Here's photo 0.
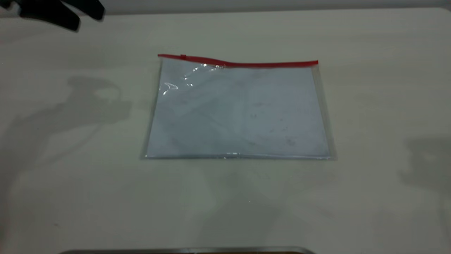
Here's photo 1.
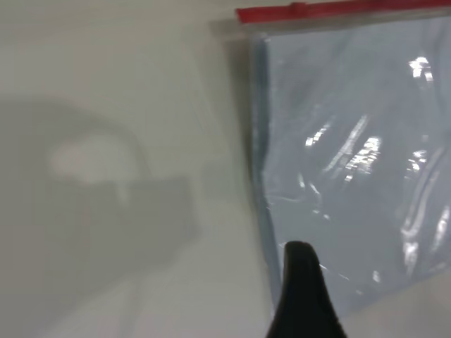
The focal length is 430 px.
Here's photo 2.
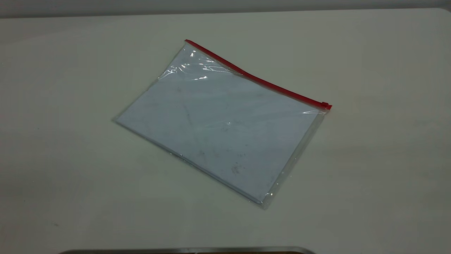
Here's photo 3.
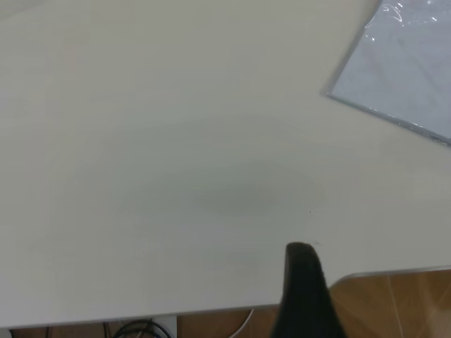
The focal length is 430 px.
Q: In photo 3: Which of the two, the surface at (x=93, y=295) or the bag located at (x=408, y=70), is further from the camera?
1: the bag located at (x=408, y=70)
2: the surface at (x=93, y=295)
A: 1
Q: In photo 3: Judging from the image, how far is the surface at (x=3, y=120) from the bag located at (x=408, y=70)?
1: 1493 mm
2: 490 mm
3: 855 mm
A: 2
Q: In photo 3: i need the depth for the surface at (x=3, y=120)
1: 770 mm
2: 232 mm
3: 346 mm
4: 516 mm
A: 4
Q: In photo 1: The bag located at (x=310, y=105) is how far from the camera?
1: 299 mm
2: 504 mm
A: 1
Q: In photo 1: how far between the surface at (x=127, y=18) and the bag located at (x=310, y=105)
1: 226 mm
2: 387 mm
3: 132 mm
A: 3
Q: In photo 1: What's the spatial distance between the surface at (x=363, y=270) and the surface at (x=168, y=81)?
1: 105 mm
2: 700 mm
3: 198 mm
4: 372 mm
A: 3
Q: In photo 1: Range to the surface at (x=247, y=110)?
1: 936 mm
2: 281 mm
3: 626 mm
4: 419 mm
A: 2
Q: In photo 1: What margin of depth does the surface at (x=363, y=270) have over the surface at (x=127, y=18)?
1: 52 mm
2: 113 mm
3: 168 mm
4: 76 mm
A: 4
